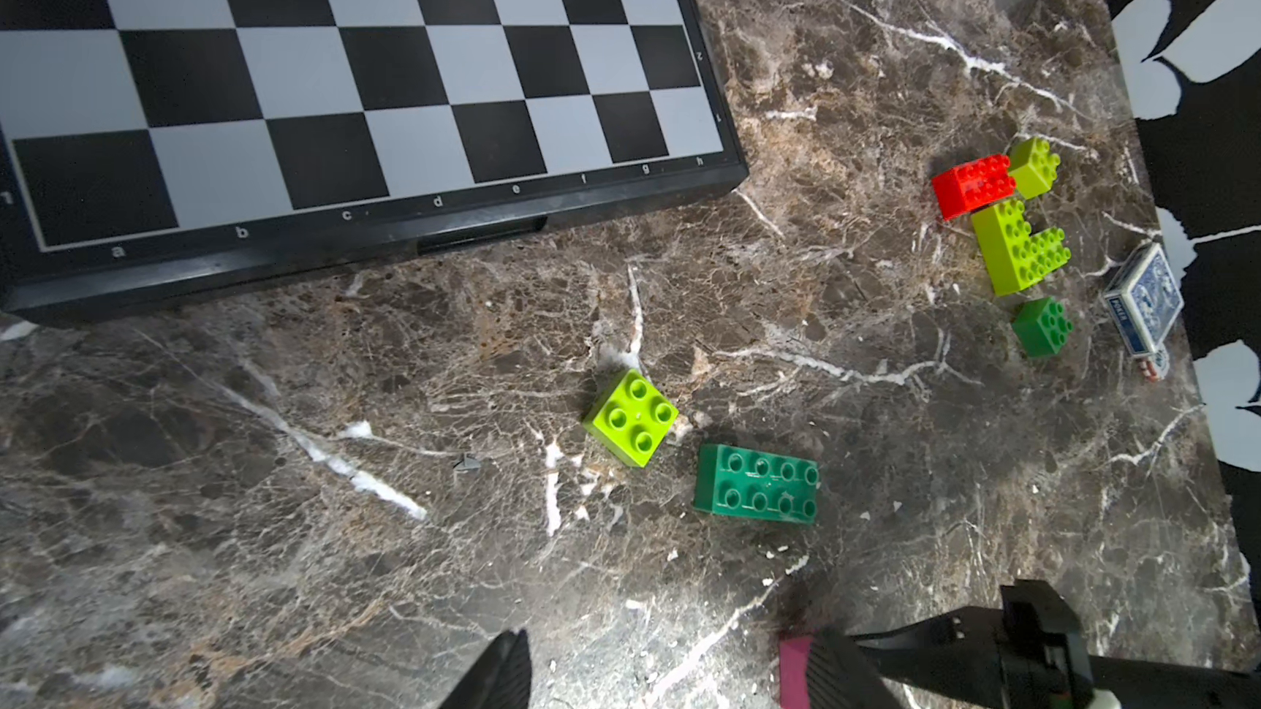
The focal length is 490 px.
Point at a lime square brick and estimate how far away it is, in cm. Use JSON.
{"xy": [631, 419], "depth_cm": 22.6}
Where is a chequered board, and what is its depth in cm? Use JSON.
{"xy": [226, 84], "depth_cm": 16.8}
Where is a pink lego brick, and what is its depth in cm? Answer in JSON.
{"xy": [792, 645], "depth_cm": 26.1}
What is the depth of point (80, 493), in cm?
16.2
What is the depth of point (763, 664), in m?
0.26
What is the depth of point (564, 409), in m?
0.23
